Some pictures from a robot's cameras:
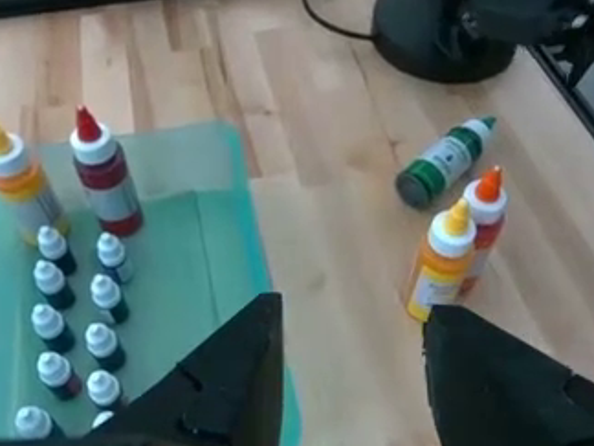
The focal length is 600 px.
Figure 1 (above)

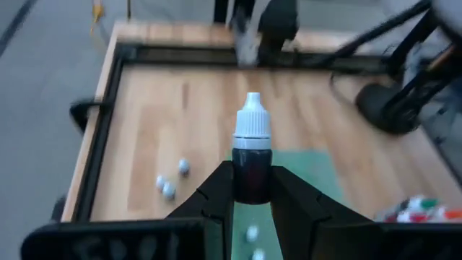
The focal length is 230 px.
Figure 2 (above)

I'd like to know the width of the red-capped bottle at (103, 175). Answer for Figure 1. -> About 3.5cm, judging by the image.
